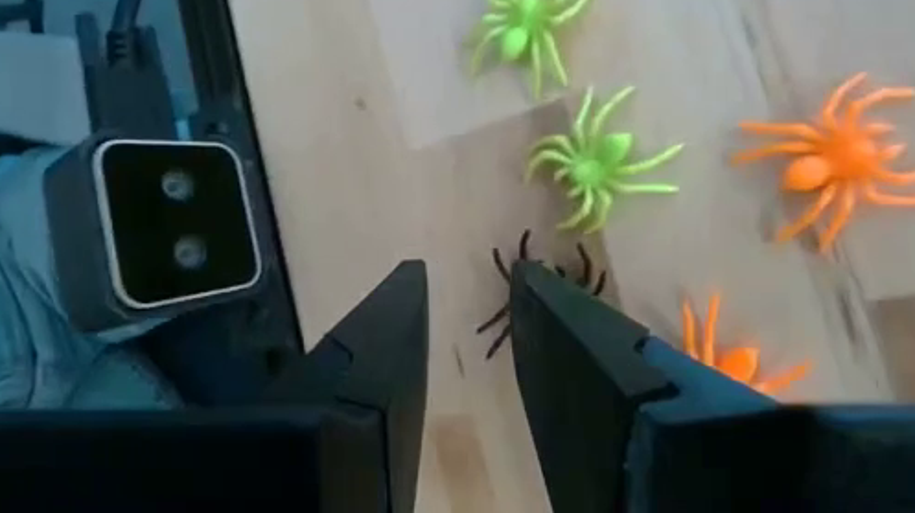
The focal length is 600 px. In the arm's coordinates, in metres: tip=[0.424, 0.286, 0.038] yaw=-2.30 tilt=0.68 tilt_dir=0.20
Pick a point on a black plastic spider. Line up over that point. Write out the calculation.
Black plastic spider: at (523, 247)
Going straight down, the gripper lands at: (545, 264)
Gap right in the image ≈ -0.005 m
Gap up in the image ≈ 0.004 m
Image right, in the arm's axes = (cos(yaw), sin(yaw)) = (cos(-2.30), sin(-2.30)) = (-0.666, -0.746)
Image up, in the arm's axes = (-sin(yaw), cos(yaw)) = (0.746, -0.666)
Move = gap right × image right + gap up × image up = -0.005 × (-0.666, -0.746) + 0.004 × (0.746, -0.666) = (0.006, 0.001) m
Goal = tip + move = (0.424, 0.286) + (0.006, 0.001) = (0.430, 0.287) m
Distance to move = √(0.006² + 0.001²) = 0.006 m
Lined up before moving (within 0.02 m)? 0.006 < 0.02, so yes
